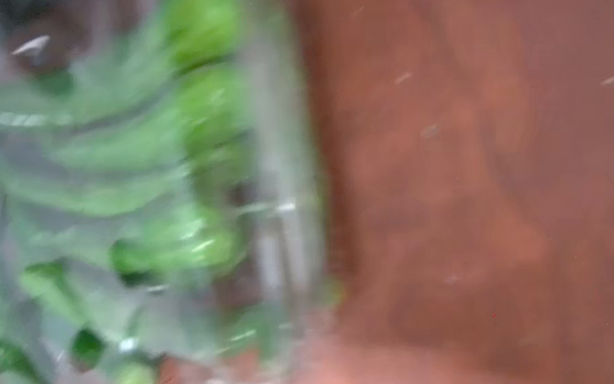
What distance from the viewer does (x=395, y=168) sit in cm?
12.5

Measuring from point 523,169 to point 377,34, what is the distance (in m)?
0.052

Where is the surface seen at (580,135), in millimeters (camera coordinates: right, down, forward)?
(64, -12, 106)

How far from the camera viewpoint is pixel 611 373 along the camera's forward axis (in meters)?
0.098

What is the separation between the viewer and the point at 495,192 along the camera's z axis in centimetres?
11.3

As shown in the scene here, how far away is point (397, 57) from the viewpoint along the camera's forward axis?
0.128 m

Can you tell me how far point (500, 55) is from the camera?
0.116m

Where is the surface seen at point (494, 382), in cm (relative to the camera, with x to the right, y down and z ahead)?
(4.8, 4.5, 10.9)

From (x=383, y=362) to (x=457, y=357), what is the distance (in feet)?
0.067

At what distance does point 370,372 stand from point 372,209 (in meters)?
0.043

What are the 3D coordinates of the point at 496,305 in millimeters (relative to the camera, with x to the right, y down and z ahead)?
(48, 27, 110)

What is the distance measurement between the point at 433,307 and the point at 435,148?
3.9cm

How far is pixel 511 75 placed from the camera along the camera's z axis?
11.4cm

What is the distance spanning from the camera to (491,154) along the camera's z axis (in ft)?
0.375

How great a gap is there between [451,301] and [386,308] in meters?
0.018

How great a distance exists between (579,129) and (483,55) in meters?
0.029

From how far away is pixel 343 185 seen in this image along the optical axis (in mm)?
131

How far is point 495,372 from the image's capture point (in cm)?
10.9
